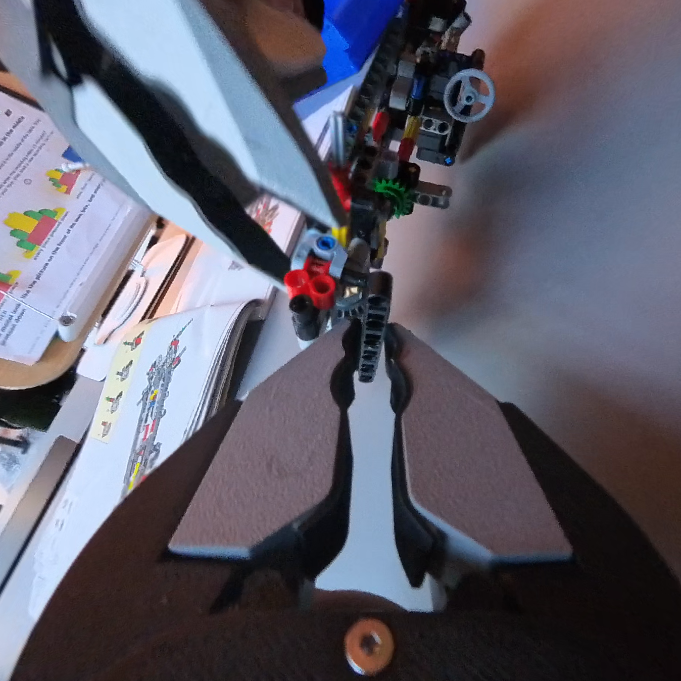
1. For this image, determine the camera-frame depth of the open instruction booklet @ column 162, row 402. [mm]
Looks like 339 mm.
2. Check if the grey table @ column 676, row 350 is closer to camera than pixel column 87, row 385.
yes
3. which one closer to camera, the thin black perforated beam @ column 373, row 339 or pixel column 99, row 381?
The thin black perforated beam @ column 373, row 339 is in front.
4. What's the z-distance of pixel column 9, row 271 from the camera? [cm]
Somewhere near 45.0 cm.
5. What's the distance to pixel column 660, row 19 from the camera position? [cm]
I'd say 19.3 cm.
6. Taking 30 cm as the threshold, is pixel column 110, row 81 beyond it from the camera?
no
